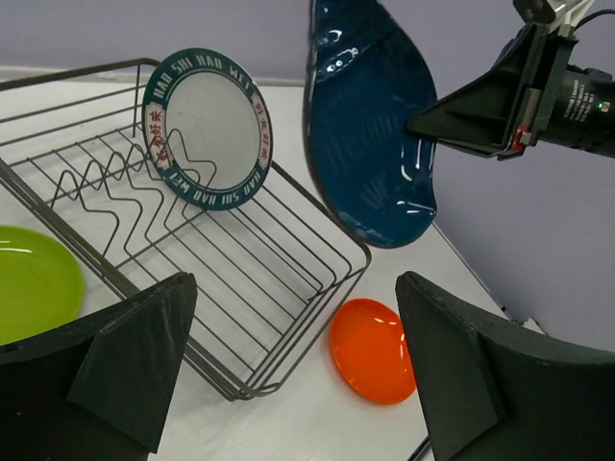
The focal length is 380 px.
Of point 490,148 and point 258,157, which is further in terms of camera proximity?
point 258,157

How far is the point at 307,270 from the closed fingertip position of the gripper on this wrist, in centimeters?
41.6

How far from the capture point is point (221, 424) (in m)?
0.388

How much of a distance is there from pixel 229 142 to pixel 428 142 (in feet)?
0.843

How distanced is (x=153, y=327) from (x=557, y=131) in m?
0.332

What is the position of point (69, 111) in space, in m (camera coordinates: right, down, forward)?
(-0.338, -0.174, 0.523)

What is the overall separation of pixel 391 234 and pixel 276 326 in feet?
0.816

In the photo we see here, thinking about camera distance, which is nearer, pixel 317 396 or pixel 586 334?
pixel 317 396

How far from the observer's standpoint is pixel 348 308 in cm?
54.7

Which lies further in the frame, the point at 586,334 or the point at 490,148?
the point at 586,334

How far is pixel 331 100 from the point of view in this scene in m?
0.265

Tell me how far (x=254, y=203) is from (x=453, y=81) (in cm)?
50.2

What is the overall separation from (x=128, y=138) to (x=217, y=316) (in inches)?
11.74

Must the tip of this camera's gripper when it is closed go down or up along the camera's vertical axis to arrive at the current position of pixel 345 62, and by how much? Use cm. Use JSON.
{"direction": "up", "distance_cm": 14.0}

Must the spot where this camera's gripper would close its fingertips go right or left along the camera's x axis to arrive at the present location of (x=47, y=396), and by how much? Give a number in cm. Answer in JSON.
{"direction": "left", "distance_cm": 4.2}

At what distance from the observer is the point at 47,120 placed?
49.7 centimetres

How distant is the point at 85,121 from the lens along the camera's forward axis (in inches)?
20.51

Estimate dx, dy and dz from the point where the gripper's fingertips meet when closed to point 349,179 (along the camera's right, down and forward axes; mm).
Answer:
(35, -58, 130)

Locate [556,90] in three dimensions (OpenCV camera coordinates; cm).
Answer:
(18.6, -11.0, 28.1)

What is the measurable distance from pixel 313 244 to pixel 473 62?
493 mm

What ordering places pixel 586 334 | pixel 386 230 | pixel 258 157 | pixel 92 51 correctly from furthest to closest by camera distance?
1. pixel 586 334
2. pixel 92 51
3. pixel 258 157
4. pixel 386 230

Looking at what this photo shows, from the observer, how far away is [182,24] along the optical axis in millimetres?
625

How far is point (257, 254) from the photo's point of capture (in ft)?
1.751

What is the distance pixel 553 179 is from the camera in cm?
68.7

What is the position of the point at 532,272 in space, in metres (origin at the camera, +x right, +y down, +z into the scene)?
(0.449, 0.073, 0.752)

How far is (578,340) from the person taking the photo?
0.724 meters

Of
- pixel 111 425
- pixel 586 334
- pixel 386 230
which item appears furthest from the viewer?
pixel 586 334
